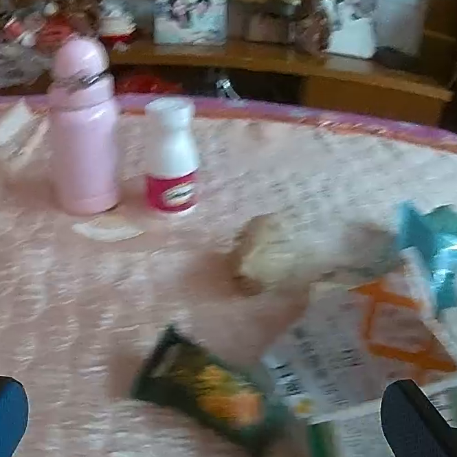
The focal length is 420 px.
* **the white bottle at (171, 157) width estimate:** 0.049 m.
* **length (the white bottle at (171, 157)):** 0.107 m.
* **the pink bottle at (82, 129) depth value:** 0.351 m.
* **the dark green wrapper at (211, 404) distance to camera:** 0.224 m.
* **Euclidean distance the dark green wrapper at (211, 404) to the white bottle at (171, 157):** 0.229 m.
